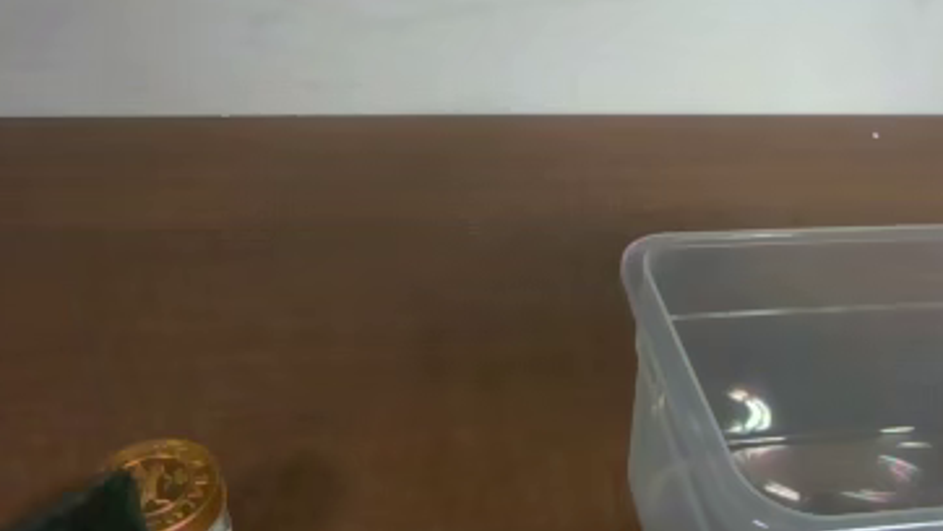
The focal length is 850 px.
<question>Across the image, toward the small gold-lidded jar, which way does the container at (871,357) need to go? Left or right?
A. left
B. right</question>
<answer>A</answer>
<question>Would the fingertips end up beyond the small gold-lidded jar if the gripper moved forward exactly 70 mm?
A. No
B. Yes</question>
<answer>A</answer>
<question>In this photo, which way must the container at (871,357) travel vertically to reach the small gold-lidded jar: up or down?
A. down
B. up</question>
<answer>A</answer>
